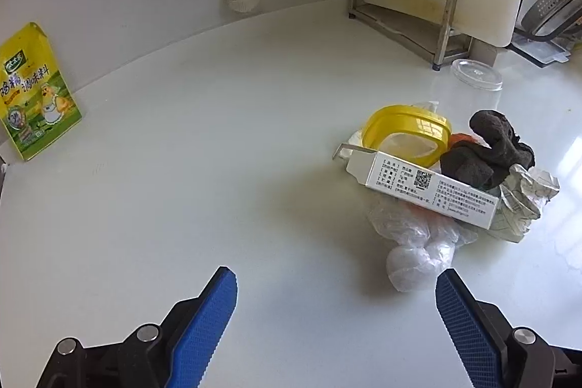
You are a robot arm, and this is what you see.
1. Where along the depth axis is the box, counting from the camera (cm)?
The camera is 20.4 cm from the box.
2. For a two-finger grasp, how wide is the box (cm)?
Roughly 2.5 cm.
